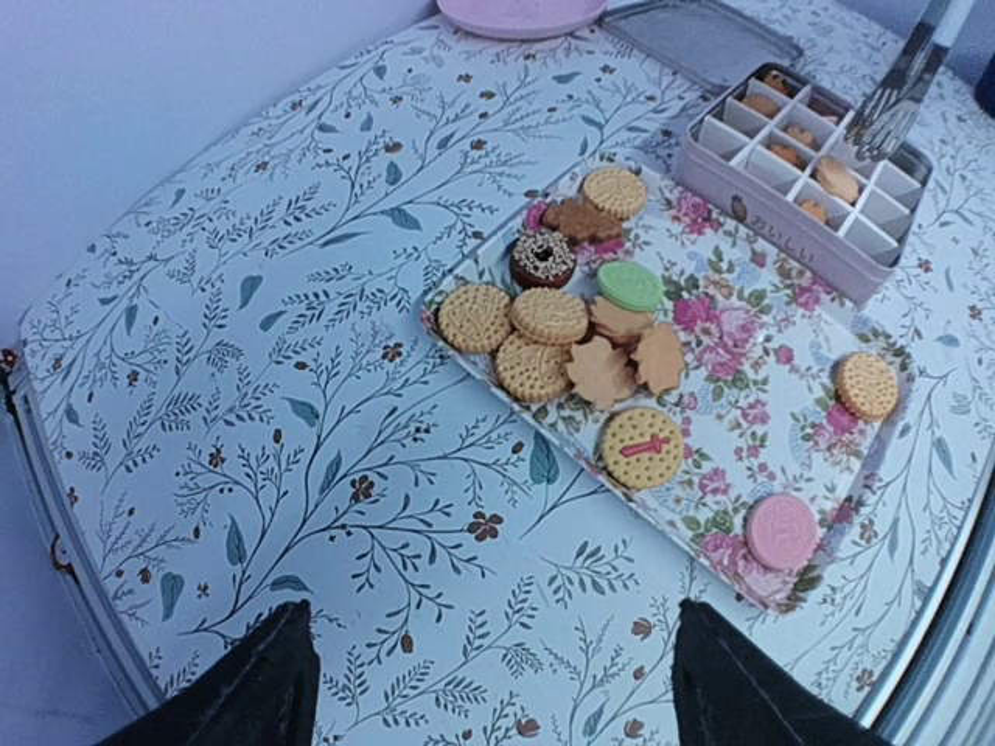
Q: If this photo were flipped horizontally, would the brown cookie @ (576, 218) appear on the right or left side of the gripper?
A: left
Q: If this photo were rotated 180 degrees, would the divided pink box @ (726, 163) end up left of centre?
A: yes
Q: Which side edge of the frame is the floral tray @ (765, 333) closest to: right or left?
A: right
